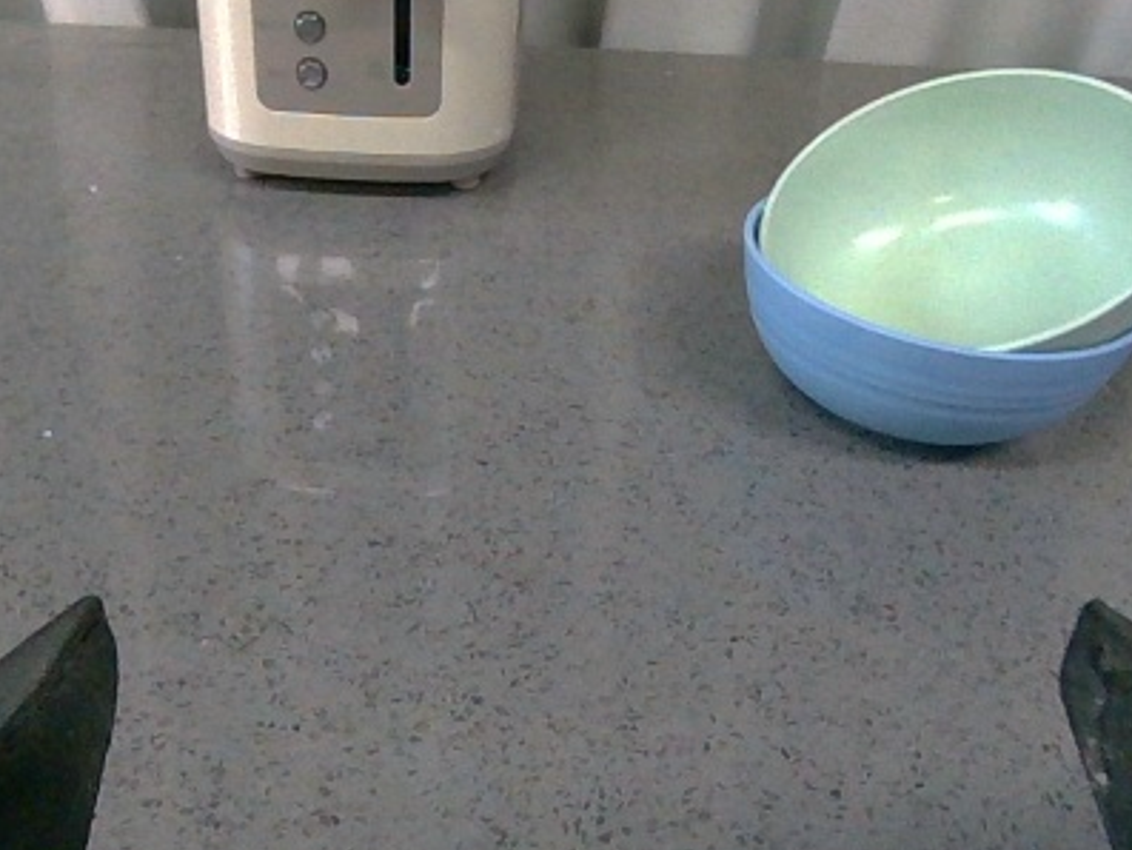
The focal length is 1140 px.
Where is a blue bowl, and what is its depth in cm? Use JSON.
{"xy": [908, 386], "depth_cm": 36.3}
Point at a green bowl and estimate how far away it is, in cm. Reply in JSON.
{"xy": [996, 212], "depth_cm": 42.8}
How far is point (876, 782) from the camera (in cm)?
27.2
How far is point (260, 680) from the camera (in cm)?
29.3
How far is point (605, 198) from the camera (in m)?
0.57
